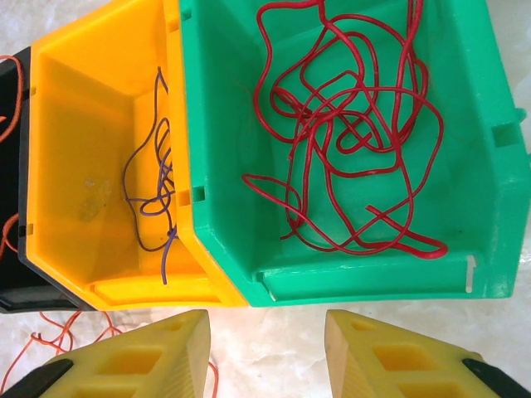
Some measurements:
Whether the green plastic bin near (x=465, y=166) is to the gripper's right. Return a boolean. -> true
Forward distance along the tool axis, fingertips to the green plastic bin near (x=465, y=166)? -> 2 inches
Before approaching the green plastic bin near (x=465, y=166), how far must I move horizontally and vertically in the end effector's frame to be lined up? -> right: 3 inches, up: 1 inch
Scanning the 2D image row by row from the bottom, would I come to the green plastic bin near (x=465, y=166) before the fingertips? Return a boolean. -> false
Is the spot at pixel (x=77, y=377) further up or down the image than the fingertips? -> down
